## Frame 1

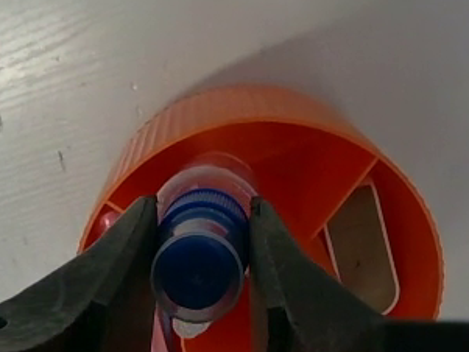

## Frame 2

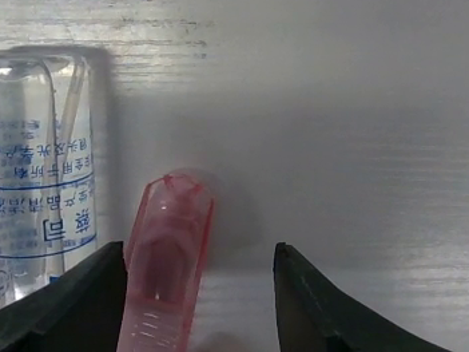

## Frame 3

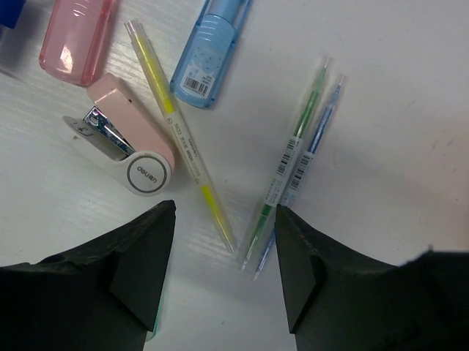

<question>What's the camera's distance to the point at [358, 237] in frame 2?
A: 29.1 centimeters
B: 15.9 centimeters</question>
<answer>B: 15.9 centimeters</answer>
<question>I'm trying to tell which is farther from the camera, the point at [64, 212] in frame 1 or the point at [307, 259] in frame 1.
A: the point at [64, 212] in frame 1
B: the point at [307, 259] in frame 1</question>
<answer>A: the point at [64, 212] in frame 1</answer>
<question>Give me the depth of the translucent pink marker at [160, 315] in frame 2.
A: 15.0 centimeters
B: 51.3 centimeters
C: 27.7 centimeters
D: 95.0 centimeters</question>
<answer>A: 15.0 centimeters</answer>
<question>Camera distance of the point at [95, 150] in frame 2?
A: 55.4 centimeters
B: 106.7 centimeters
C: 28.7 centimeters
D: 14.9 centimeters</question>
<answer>D: 14.9 centimeters</answer>
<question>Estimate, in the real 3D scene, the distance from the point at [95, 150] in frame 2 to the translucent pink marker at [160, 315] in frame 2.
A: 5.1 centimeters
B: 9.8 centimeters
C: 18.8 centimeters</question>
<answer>A: 5.1 centimeters</answer>
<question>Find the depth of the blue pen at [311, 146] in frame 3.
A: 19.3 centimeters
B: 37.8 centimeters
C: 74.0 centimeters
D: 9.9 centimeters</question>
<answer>A: 19.3 centimeters</answer>
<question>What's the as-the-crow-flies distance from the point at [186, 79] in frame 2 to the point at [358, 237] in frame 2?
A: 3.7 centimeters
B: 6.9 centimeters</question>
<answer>B: 6.9 centimeters</answer>
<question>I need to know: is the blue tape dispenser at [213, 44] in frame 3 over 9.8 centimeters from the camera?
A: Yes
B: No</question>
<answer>A: Yes</answer>
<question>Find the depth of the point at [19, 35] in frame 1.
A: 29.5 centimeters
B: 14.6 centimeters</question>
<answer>A: 29.5 centimeters</answer>
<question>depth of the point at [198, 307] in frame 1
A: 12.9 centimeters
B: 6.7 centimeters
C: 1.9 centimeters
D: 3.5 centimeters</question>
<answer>A: 12.9 centimeters</answer>
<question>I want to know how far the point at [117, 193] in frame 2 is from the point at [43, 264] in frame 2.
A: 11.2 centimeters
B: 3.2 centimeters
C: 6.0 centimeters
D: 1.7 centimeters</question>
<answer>B: 3.2 centimeters</answer>
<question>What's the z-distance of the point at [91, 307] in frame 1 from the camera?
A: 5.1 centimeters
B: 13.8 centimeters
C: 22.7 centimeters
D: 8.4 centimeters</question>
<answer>D: 8.4 centimeters</answer>
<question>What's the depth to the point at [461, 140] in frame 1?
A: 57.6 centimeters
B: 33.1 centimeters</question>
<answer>B: 33.1 centimeters</answer>
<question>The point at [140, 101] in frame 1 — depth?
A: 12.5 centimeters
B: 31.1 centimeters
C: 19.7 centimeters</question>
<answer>B: 31.1 centimeters</answer>
